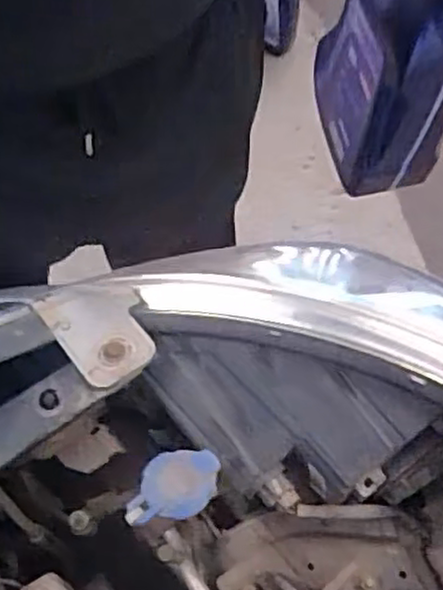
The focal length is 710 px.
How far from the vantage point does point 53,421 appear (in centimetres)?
54.9

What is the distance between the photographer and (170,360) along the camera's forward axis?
59.1 cm

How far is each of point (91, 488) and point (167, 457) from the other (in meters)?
0.211

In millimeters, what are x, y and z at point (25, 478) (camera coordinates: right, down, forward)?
(-210, 196, 734)

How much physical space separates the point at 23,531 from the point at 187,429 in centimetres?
25.4

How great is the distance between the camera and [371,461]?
0.534 metres

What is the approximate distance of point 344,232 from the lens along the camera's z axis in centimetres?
155.8

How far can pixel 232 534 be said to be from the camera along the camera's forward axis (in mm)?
693

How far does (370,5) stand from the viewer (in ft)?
2.489

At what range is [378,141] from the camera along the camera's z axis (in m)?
0.818

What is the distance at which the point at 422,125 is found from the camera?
797 mm

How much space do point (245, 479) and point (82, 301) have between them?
200 mm

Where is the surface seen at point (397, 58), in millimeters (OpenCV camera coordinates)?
(163, -210, 735)

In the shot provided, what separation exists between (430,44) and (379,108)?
0.324 feet

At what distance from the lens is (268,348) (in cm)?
56.6

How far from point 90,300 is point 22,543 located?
0.281m

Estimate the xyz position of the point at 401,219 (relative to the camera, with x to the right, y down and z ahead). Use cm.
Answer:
(36.3, -13.9, 152.9)
